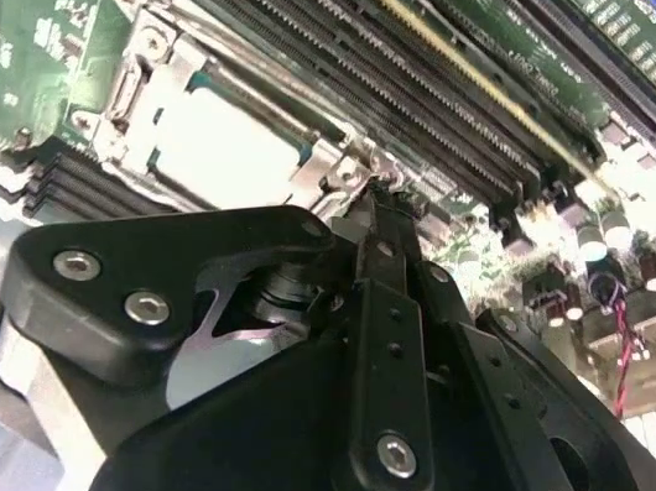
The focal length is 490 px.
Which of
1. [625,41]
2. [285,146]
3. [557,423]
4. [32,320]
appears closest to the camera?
[32,320]

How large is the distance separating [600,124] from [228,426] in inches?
4.96

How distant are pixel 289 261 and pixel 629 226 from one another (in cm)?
11.1

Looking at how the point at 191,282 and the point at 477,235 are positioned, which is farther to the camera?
the point at 477,235

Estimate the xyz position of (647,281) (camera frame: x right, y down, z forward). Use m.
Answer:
(0.106, 0.012, 0.157)

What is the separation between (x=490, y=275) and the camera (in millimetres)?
186

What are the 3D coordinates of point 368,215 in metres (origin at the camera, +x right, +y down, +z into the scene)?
(0.012, -0.009, 0.145)

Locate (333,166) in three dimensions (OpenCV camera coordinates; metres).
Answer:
(0.002, -0.026, 0.159)

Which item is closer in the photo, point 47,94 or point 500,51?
point 500,51

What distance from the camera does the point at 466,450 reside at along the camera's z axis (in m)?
0.08

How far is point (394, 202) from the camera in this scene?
0.499 ft

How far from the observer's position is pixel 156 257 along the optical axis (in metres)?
0.08

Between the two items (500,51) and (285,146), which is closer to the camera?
(500,51)

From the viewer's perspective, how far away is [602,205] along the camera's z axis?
0.15m

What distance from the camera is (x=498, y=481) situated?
68 mm

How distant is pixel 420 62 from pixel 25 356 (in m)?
0.11

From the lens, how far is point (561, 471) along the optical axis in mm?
71

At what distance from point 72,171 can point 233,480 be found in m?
0.17

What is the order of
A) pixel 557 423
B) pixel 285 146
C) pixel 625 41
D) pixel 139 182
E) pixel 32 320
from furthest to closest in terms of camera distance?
pixel 139 182 → pixel 285 146 → pixel 625 41 → pixel 557 423 → pixel 32 320

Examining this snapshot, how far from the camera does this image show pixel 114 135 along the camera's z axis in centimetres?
16.9

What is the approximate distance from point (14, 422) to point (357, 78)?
0.368ft

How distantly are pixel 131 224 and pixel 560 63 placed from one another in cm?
11.1

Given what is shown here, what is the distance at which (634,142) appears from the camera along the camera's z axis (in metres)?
0.13
